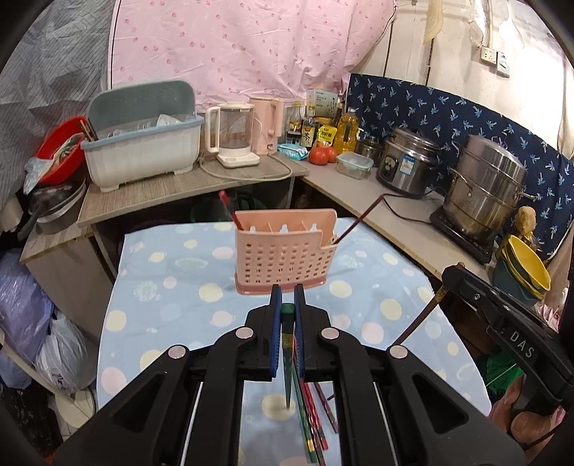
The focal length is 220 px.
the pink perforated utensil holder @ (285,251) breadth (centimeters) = 18
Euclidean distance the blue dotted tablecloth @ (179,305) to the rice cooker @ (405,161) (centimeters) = 88
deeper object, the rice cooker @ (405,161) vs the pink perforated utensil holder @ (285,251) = rice cooker
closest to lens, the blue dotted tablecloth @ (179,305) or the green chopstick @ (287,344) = green chopstick
